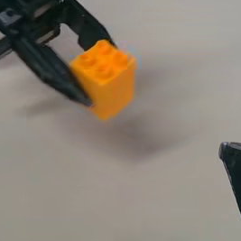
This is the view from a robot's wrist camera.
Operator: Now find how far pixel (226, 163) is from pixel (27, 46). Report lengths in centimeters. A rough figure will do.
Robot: 19 cm
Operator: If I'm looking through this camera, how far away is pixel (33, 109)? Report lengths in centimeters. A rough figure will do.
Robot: 30 cm
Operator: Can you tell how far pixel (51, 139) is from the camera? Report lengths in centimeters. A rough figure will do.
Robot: 28 cm
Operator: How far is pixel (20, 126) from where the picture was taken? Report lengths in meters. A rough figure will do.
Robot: 0.28 m
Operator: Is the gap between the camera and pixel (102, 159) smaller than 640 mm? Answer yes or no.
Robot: yes
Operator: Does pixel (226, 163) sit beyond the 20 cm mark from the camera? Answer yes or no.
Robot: no
